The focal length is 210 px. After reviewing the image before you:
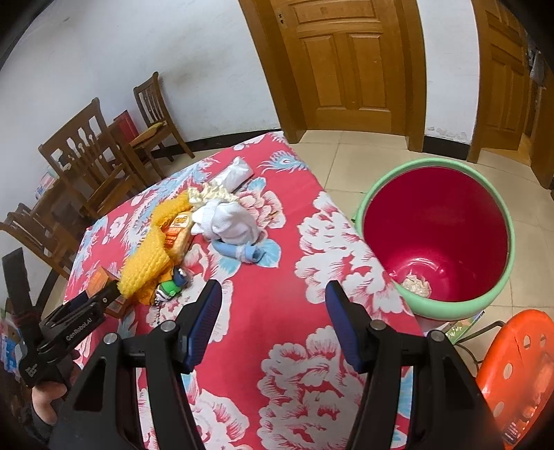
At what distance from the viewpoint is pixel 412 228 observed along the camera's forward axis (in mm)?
370

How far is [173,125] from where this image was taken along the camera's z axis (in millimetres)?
1552

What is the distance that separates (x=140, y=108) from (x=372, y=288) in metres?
2.24

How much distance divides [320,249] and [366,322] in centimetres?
13.6

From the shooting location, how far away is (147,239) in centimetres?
22.3

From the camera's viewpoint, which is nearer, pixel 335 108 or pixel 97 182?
pixel 97 182

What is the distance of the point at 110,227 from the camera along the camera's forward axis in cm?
37.5

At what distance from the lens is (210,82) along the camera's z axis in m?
1.26

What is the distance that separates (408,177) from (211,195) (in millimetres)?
305

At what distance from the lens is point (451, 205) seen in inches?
11.05

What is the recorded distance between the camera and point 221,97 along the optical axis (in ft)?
4.42

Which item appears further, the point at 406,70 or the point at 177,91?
the point at 177,91

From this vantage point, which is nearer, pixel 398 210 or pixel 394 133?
pixel 398 210

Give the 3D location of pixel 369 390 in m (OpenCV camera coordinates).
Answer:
(0.028, 0.047, 0.045)

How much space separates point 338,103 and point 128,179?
147.5 centimetres

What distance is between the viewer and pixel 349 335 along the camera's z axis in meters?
0.07

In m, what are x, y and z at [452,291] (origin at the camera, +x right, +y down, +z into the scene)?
(0.374, 0.133, 0.320)

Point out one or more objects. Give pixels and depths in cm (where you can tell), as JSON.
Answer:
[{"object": "small green toy", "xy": [170, 287], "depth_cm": 20.9}, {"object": "orange plastic stool", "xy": [519, 367]}]
